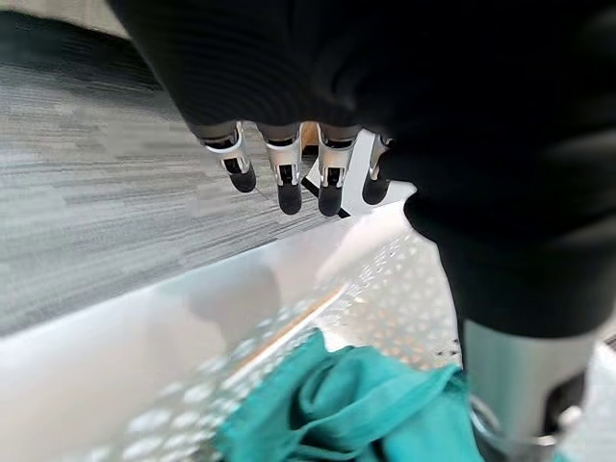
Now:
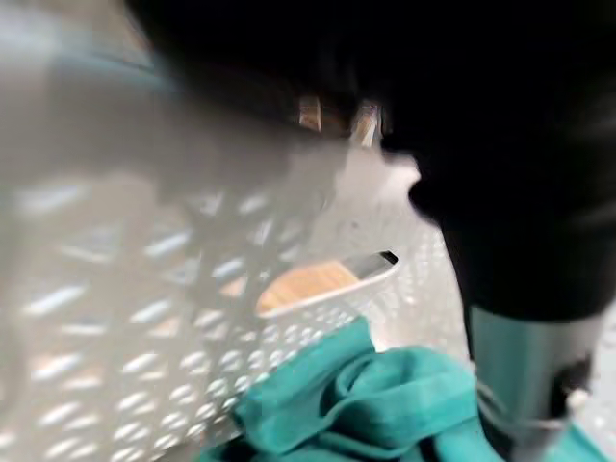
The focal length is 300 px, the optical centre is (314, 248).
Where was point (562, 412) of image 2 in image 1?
on the gripper
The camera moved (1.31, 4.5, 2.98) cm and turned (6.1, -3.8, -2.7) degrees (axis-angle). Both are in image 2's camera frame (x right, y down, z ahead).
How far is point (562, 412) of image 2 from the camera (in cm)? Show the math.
In image 1: it moves with the camera, so can't triangulate
Depth ≈ 6.8 cm
